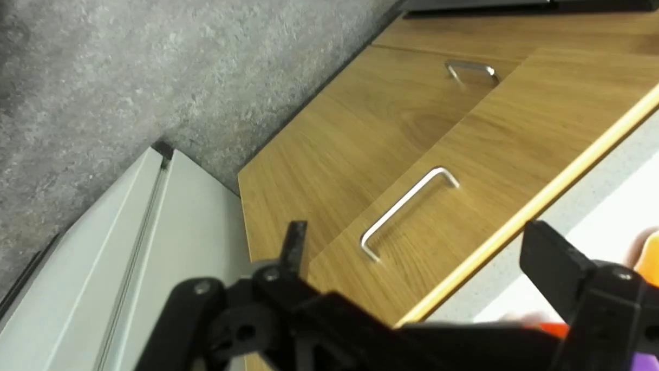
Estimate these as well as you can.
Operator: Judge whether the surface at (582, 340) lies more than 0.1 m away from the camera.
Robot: no
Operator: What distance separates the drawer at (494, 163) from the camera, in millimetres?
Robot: That's 349 mm.
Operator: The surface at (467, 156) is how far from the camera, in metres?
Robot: 0.380 m, roughly.
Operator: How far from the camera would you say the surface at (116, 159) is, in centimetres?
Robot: 104.2 cm or so.
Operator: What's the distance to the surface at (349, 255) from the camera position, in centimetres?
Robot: It's roughly 40.9 cm from the lens.
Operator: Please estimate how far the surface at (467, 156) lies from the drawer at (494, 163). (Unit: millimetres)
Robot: The distance is about 34 mm.
